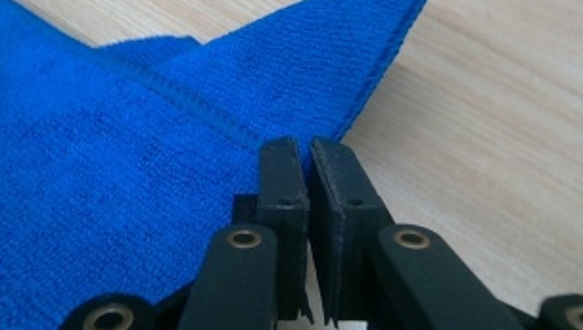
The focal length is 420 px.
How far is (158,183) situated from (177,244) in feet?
0.061

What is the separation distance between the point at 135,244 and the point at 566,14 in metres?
0.179

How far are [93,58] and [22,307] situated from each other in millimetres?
87

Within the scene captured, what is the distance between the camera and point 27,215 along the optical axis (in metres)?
0.105

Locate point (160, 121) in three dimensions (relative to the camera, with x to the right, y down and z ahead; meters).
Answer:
(-0.039, -0.013, 0.122)

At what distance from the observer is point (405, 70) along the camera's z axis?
0.515ft

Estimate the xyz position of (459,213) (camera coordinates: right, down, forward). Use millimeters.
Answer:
(52, 15, 135)

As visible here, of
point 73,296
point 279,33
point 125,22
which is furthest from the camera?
point 125,22

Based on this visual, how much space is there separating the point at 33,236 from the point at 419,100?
0.128 meters

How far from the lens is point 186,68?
0.133 m

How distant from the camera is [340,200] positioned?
0.249 ft

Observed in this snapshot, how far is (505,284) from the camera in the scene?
127 mm

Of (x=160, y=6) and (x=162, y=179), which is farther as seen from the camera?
(x=160, y=6)

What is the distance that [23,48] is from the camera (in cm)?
14.9

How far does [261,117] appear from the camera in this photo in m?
0.118

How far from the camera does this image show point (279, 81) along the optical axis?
12.0 cm

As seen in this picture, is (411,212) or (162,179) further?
(411,212)
